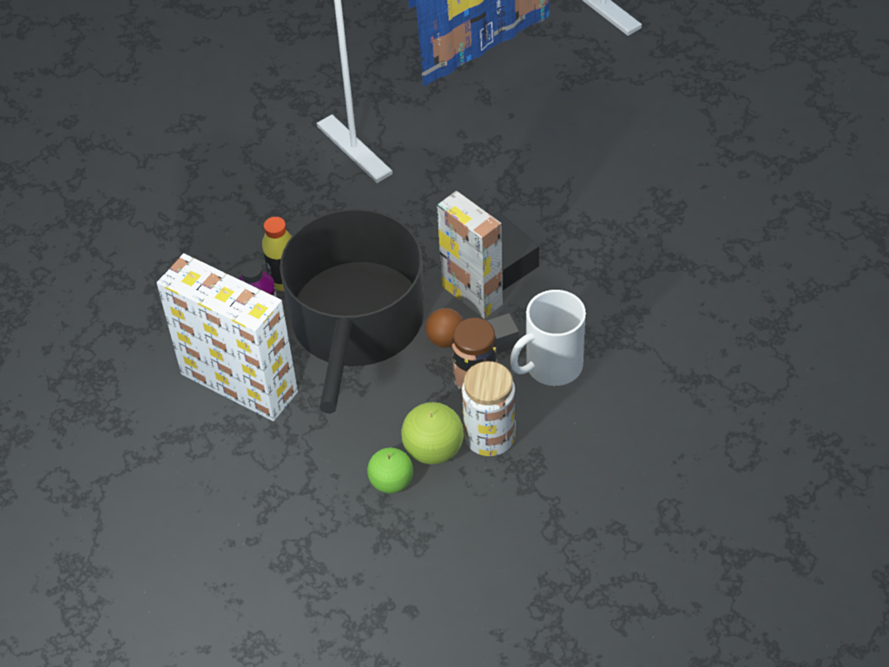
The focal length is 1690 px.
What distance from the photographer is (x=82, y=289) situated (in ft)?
8.226

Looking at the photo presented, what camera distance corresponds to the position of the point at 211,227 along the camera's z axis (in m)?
2.574

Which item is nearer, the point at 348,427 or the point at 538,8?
the point at 348,427

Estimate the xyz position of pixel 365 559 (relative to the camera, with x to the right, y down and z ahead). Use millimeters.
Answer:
(-103, 295, 2206)

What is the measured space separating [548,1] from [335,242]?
1.869ft

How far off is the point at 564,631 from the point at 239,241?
2.659 ft

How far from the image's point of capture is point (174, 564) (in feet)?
7.257

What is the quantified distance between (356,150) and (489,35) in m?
0.281

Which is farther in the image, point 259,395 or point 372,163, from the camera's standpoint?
point 372,163

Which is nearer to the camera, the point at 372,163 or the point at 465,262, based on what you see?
the point at 465,262

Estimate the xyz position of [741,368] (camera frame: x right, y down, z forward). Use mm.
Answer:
(418, 49, 2373)

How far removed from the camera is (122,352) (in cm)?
243.2

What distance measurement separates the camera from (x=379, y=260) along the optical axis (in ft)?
8.212

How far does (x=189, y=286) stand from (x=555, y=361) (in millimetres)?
507

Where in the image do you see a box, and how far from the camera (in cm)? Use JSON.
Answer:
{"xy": [228, 336], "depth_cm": 223.8}

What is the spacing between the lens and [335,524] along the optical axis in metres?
2.241

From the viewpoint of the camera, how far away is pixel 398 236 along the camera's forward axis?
243.7cm

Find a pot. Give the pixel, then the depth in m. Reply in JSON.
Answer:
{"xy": [349, 283], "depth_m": 2.490}

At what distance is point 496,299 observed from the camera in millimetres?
2436
